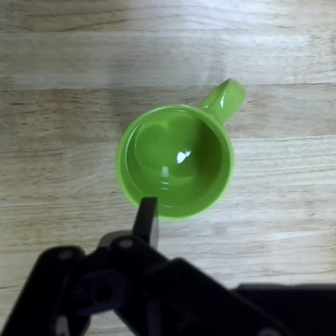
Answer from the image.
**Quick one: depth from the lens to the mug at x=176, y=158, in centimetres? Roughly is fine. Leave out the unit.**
33

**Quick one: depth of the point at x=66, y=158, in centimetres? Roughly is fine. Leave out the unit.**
34

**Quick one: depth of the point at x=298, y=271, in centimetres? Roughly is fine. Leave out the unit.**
37

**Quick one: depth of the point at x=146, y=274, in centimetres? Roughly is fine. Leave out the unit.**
9

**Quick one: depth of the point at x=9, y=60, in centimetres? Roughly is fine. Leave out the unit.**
32

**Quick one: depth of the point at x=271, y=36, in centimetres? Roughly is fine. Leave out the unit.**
32

